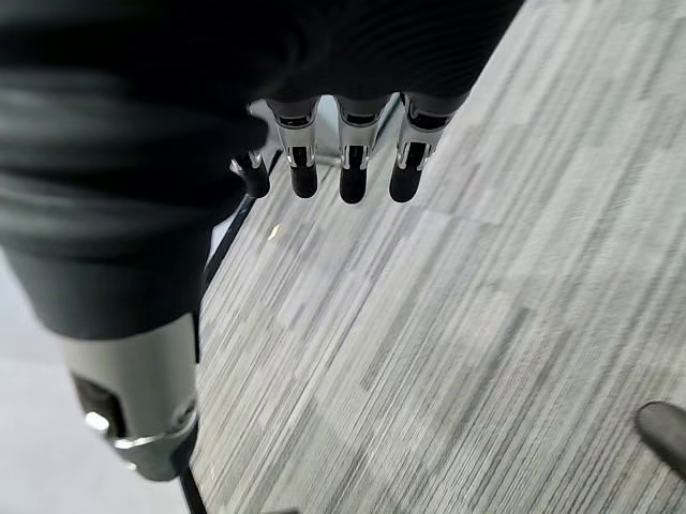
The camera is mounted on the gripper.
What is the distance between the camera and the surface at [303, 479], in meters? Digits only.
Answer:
0.777
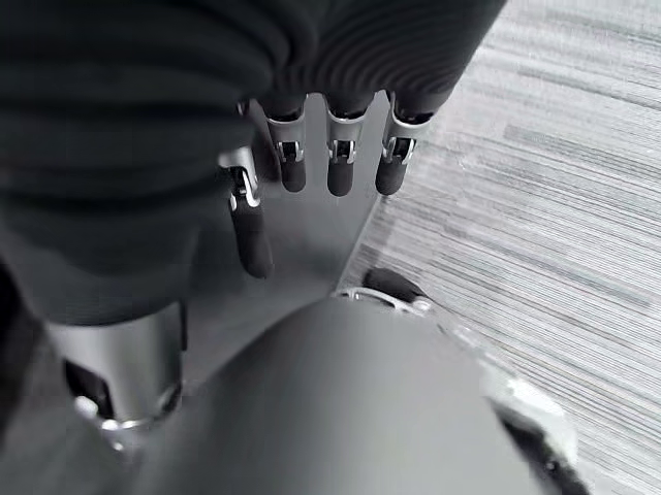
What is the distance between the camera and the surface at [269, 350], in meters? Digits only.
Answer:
0.153
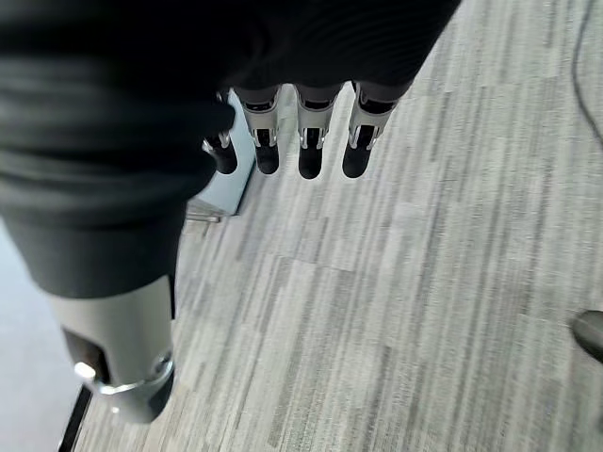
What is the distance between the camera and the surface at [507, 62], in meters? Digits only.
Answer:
0.652
